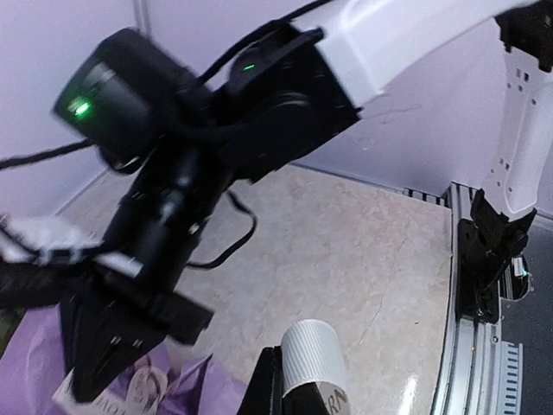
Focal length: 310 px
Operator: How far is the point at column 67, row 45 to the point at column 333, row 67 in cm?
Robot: 59.5 centimeters
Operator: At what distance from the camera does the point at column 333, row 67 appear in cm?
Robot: 14.1 centimeters
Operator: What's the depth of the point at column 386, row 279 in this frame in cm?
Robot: 40.6 centimeters
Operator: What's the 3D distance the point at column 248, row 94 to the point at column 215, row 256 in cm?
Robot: 33.5 centimeters
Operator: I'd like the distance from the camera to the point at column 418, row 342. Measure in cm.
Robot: 33.1 centimeters
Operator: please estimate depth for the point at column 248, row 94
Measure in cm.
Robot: 14.5 centimeters
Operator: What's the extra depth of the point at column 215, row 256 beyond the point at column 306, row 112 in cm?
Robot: 30.2 centimeters
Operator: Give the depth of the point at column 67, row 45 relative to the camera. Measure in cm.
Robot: 44.6 centimeters
